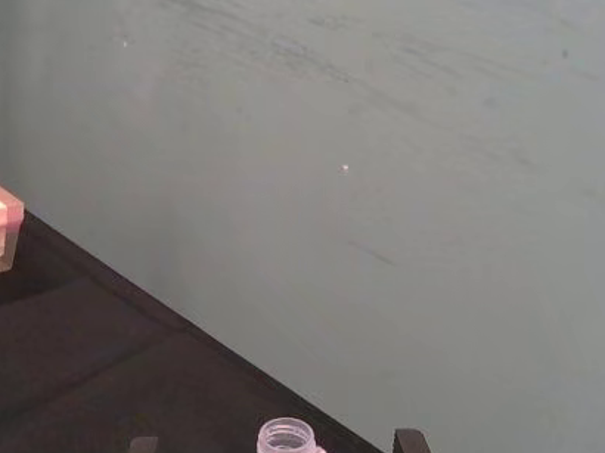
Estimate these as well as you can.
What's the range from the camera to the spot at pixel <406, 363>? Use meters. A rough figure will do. About 0.75 meters from the camera.
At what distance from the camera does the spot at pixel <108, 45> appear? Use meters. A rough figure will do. Maybe 0.86 meters.
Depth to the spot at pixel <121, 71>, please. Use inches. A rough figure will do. Roughly 34 inches.
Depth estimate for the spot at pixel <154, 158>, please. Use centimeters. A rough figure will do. It's 87 centimeters away.
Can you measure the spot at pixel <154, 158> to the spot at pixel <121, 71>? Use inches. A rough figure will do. The distance is about 5 inches.
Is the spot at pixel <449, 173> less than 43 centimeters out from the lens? no
